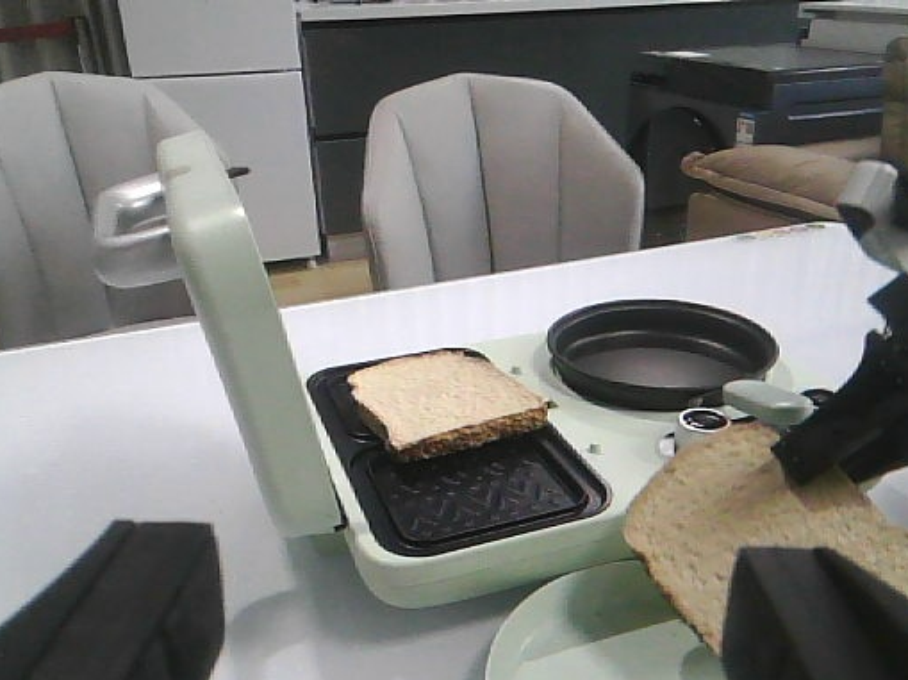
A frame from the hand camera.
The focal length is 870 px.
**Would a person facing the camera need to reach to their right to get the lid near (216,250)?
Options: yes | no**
yes

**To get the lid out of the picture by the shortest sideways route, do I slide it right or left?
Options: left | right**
left

